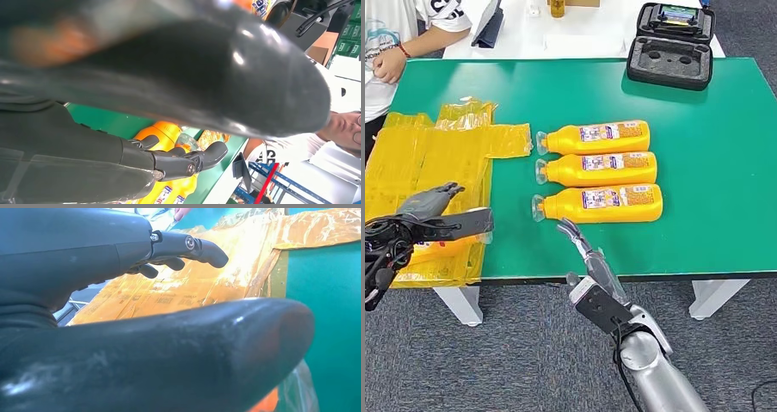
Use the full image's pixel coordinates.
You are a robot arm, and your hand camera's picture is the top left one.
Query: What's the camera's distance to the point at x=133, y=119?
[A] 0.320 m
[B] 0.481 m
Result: A
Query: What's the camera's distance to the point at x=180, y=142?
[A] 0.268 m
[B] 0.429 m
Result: B
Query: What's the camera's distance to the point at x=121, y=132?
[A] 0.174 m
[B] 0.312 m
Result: B
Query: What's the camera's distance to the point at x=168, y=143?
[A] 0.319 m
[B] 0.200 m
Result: A
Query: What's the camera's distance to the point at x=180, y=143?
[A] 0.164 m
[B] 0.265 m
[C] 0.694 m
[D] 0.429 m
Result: D
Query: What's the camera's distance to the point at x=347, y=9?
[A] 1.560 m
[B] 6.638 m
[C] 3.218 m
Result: A
